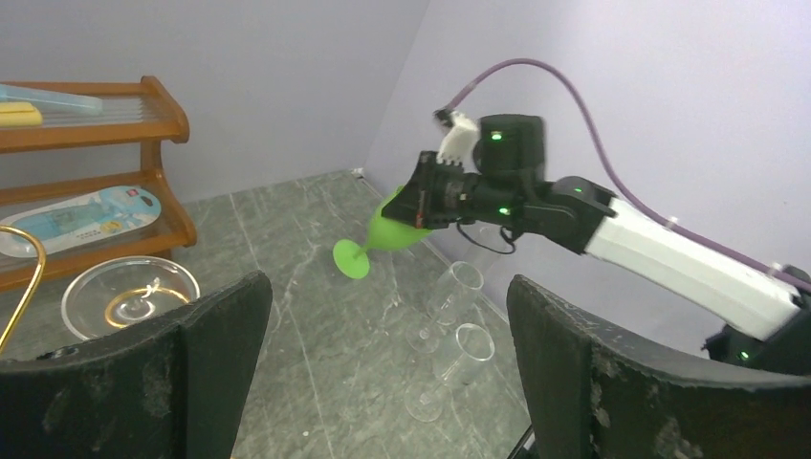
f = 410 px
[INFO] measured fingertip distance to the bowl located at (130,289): 8 inches.
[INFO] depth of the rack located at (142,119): 18 inches.
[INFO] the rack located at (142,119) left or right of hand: Left.
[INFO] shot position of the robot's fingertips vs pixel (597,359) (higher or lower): Higher.
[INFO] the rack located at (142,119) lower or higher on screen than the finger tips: Higher.
